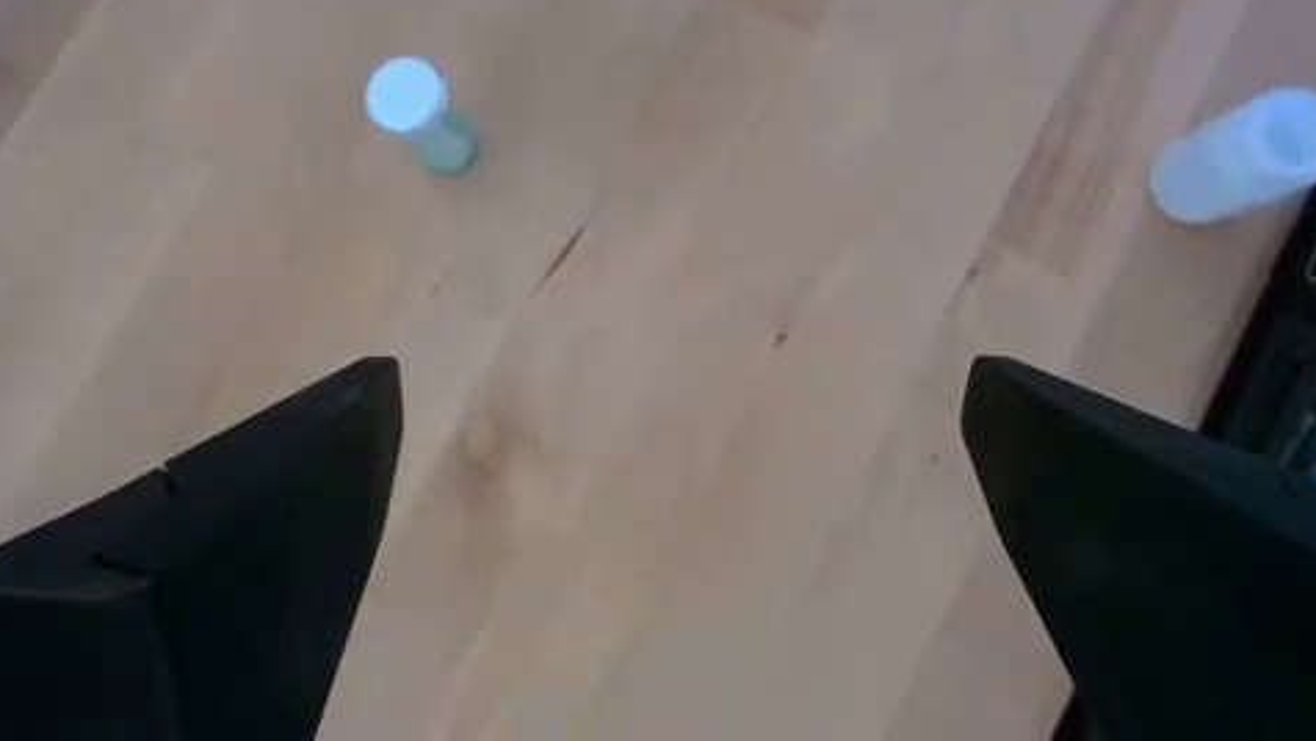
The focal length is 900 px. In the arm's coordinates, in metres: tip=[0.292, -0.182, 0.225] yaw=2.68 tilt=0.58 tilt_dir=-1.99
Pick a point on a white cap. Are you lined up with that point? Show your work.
White cap: at (407, 87)
Spot straight below the gripper: (643, 443)
Offset right in the picture ≈ -0.081 m
Offset up in the picture ≈ 0.118 m
Picture right, in the arm's axes = (cos(yaw), sin(yaw)) = (cos(2.68), sin(2.68)) = (-0.895, 0.445)
Picture up, in the arm's axes = (-sin(yaw), cos(yaw)) = (-0.445, -0.895)
Move = offset right * picture right + offset up * picture up = -0.081 * (-0.895, 0.445) + 0.118 * (-0.445, -0.895) = (0.020, -0.142) m
Target = tip + move = (0.292, -0.182) + (0.020, -0.142) = (0.312, -0.324) m
Distance to move = sqrt(0.020^2 + (-0.142)^2) = 0.143 m
Lined up (within 0.02 m)? 0.143 >= 0.02, so no
